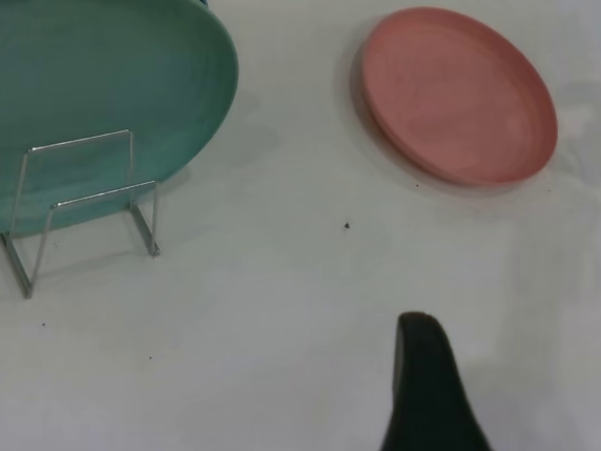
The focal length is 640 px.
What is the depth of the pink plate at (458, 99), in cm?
58.1
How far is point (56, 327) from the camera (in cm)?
39.6
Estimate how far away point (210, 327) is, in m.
0.43
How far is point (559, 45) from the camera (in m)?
0.71
